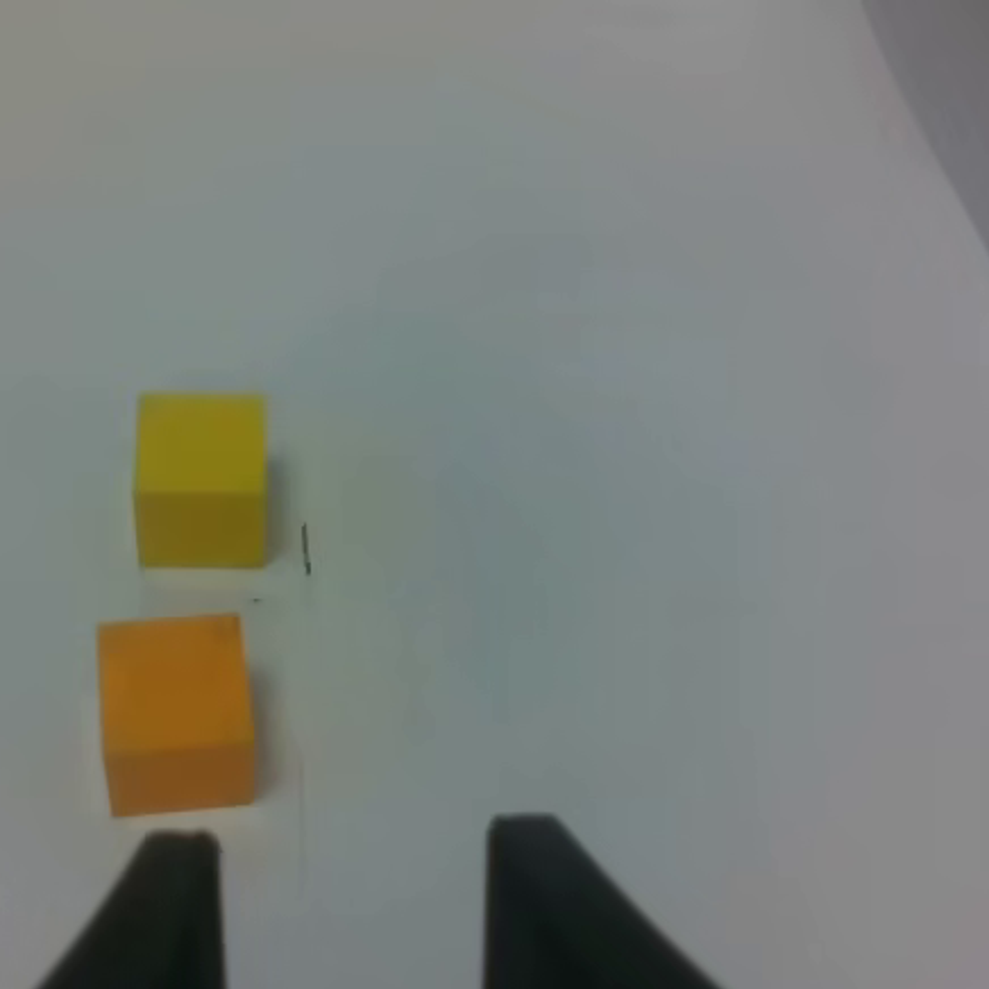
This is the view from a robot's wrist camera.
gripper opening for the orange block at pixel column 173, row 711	39 mm
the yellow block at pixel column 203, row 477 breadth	38 mm
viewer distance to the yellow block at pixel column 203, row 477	398 mm
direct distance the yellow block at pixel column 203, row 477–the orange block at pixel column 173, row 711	74 mm
